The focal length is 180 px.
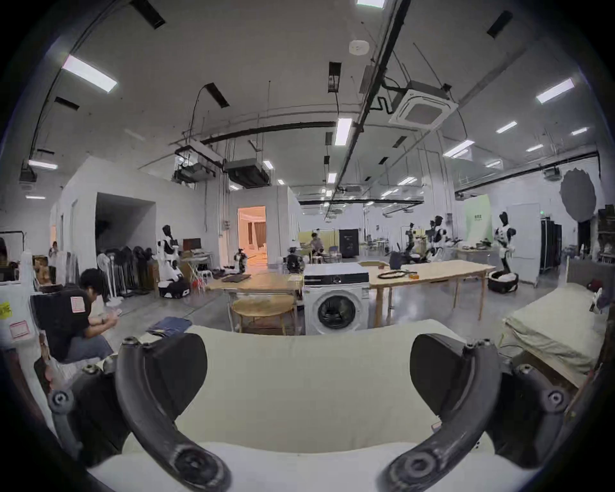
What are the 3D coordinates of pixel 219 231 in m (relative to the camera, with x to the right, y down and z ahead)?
(-3.116, -0.517, 5.982)

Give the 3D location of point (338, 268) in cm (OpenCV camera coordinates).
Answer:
(30.2, 22.1, 177.7)

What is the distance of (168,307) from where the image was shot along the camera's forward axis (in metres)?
2.647

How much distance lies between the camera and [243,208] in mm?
6653

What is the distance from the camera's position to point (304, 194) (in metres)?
9.191

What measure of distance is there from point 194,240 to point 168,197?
5.353 ft

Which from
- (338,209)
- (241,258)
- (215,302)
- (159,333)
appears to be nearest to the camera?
(159,333)

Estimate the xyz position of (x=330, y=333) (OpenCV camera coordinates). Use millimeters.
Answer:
(215, 821, 1586)

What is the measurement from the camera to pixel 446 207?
536.1 centimetres

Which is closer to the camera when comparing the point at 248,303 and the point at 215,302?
the point at 248,303

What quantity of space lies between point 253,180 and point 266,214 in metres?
1.358

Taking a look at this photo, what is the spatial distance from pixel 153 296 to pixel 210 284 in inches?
116.49

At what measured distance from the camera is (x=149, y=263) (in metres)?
3.533

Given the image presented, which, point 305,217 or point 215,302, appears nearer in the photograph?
point 215,302

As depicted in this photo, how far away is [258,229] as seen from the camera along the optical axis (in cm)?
690.2

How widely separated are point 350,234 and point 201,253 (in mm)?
6260

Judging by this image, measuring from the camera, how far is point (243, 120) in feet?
15.754

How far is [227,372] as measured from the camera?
67.4 cm

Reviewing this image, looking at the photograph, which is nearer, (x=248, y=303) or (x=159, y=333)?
(x=159, y=333)

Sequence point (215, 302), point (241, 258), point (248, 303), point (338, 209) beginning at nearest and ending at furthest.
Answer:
point (248, 303) < point (215, 302) < point (241, 258) < point (338, 209)

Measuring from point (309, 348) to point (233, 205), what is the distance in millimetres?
6747

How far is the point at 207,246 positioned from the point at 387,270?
234.36 inches

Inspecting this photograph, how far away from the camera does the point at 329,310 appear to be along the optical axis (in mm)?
1630
